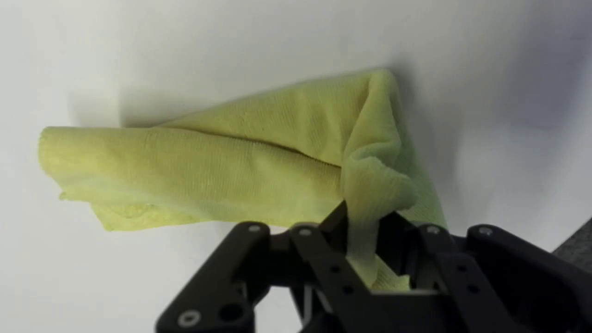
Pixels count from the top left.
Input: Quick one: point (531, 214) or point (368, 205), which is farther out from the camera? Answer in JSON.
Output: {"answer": "point (531, 214)"}
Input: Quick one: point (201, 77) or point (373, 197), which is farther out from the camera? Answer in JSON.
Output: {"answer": "point (201, 77)"}
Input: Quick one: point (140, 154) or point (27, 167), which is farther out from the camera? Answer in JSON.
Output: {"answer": "point (27, 167)"}
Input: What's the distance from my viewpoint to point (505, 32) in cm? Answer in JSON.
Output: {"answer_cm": 18.8}
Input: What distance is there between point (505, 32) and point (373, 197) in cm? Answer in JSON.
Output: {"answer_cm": 12.9}
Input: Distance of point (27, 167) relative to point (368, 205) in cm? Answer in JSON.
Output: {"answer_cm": 26.6}
